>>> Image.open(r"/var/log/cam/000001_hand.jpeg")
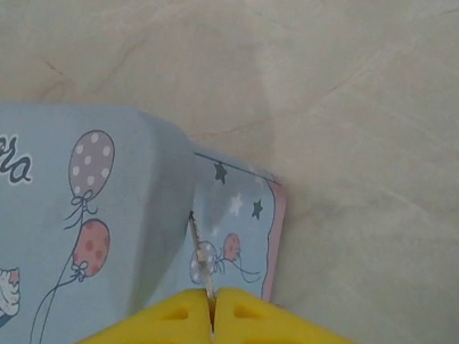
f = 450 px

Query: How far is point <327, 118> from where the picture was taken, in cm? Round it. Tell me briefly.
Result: In camera coordinates, point <327, 118> has a depth of 17 cm.
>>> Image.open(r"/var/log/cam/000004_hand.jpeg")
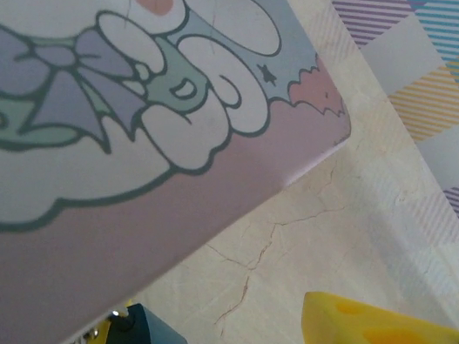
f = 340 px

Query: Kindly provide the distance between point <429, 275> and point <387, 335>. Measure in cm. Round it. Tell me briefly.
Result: The estimated distance from point <387, 335> to point <429, 275> is 29 cm.
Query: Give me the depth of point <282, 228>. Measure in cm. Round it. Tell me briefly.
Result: Judging by eye, point <282, 228> is 18 cm from the camera.
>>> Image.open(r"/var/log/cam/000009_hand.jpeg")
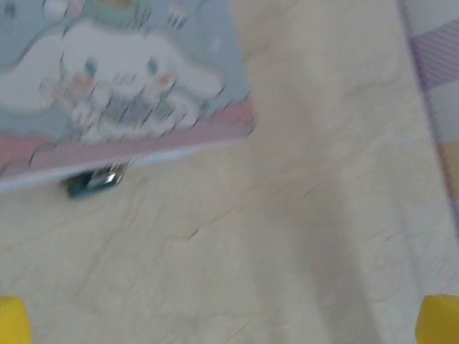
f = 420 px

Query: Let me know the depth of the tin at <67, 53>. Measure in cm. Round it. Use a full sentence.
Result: Looking through the camera, the tin at <67, 53> is about 19 cm away.
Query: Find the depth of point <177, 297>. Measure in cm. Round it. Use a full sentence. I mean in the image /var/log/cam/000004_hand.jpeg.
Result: From where the picture was taken, point <177, 297> is about 12 cm away.
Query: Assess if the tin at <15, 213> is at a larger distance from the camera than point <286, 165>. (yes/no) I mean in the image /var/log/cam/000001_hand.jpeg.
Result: no
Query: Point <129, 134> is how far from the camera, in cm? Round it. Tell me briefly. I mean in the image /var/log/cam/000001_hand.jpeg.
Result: Point <129, 134> sits 10 cm from the camera.
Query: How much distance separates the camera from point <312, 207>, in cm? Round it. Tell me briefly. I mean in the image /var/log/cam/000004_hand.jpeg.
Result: Along the camera's viewing axis, point <312, 207> is 22 cm out.
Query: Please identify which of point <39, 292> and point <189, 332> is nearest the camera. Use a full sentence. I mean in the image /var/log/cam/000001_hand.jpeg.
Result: The nearer to the camera, of point <39, 292> and point <189, 332>, is point <189, 332>.
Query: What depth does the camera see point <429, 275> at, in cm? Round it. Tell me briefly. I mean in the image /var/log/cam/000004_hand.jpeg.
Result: From the lens, point <429, 275> is about 31 cm away.
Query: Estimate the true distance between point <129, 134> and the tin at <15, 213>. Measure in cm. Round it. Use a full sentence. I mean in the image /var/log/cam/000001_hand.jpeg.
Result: The segment joining point <129, 134> and the tin at <15, 213> has a length of 4 cm.
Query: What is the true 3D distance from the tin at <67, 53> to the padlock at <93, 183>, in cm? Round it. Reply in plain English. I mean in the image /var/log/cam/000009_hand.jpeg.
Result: Straight-line distance, the tin at <67, 53> to the padlock at <93, 183>: 7 cm.
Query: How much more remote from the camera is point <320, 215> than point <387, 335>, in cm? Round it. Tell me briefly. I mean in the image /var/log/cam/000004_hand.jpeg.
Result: The extra depth of point <320, 215> over point <387, 335> is 15 cm.
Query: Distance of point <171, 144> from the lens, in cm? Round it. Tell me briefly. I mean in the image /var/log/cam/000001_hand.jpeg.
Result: From the lens, point <171, 144> is about 10 cm away.
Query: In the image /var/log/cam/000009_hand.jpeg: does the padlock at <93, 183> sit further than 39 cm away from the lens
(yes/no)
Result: no
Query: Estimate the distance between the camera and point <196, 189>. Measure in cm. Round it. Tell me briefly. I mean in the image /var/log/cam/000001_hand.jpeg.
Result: Point <196, 189> lies at roughly 11 cm from the camera.
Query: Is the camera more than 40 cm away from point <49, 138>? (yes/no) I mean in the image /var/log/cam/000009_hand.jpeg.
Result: no
